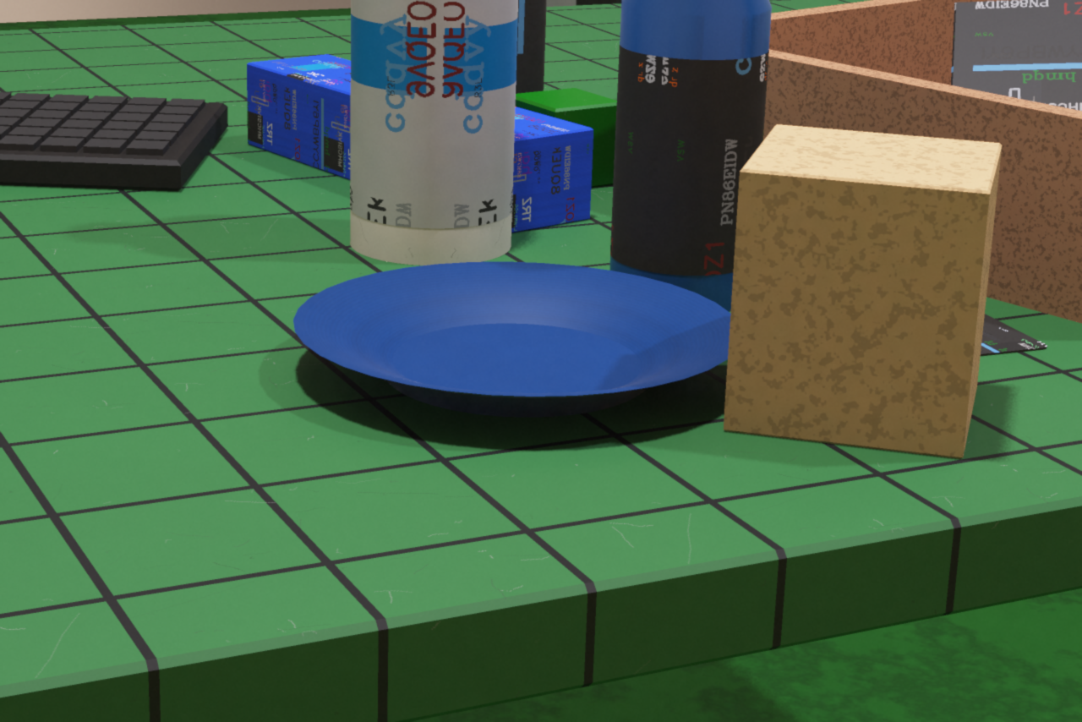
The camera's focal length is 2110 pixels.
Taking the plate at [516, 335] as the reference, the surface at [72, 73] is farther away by 44.3 centimeters.
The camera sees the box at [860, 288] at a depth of 63.2 centimeters.
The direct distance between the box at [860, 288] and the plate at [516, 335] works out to 14.4 centimeters.
